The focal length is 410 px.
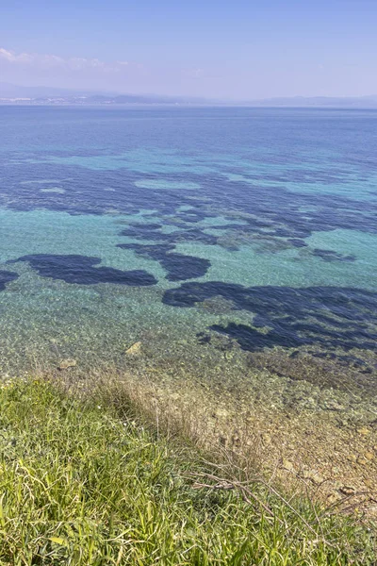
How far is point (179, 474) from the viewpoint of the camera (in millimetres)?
8961

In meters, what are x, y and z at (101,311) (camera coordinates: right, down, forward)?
(-5.46, 1.80, 25.45)

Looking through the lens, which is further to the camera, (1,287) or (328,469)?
(1,287)

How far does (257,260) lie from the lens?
1361 inches

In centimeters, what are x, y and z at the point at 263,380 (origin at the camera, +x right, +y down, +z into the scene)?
(359, 467, 1947)

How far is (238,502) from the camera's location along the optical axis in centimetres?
762

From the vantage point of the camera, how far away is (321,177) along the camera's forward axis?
66688 millimetres

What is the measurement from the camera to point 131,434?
436 inches

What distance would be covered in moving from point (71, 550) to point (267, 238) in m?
36.0

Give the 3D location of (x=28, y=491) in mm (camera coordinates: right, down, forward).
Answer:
(-2707, 3521, 6891)

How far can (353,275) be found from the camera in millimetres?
32000

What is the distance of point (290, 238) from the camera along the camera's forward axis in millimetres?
39656

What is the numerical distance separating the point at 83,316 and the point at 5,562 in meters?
19.5

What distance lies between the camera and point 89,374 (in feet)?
63.4

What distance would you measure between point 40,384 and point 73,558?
8806mm

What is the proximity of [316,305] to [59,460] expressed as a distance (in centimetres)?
2198

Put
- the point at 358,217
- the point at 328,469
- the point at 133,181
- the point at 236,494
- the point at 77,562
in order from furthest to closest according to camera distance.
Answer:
1. the point at 133,181
2. the point at 358,217
3. the point at 328,469
4. the point at 236,494
5. the point at 77,562

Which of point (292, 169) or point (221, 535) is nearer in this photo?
point (221, 535)

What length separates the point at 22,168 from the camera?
68.4 m

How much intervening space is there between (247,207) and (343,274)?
66.2 ft

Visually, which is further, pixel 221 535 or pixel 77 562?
pixel 221 535

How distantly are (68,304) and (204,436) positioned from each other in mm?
16203

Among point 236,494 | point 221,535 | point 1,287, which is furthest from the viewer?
point 1,287
